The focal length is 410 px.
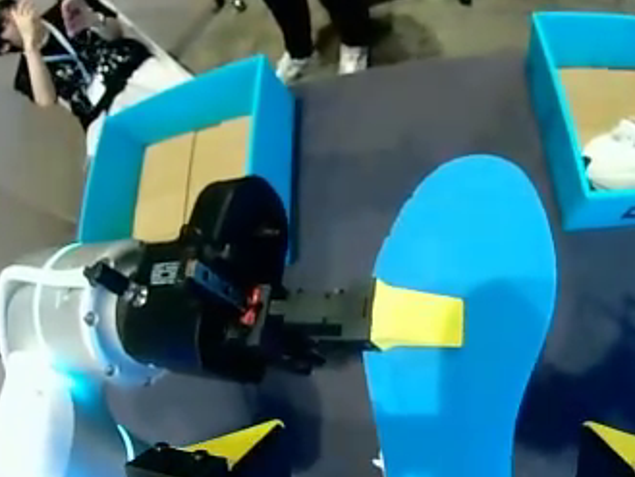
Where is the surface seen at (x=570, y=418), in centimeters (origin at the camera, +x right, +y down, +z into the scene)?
(33.0, 24.3, 42.9)

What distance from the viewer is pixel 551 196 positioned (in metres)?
0.518

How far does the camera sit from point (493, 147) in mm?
570

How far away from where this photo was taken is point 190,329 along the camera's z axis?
0.180 m

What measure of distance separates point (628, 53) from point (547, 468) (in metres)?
0.680

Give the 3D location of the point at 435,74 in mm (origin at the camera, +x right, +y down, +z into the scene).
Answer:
(185, -286, 639)

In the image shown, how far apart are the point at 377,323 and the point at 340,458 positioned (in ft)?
1.529

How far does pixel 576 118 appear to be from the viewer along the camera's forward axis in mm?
529

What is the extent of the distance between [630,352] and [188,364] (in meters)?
0.549

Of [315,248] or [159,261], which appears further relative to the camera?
[315,248]

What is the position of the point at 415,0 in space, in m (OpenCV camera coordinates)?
(0.385, -1.149, 1.677)

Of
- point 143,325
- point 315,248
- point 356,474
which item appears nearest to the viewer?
point 143,325

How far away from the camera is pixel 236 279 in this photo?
17.9 cm

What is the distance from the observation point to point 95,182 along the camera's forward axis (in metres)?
0.687

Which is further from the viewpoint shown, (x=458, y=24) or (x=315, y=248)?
(x=458, y=24)

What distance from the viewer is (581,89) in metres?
0.537

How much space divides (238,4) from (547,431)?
2408 mm

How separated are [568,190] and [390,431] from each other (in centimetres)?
42.9

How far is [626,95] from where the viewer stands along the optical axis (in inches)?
20.01

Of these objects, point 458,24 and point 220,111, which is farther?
point 458,24

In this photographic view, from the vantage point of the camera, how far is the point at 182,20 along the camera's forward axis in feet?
6.440

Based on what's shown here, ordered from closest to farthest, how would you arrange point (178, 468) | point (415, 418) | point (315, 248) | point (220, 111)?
point (178, 468)
point (415, 418)
point (315, 248)
point (220, 111)

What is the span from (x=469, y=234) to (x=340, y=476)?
1.588ft
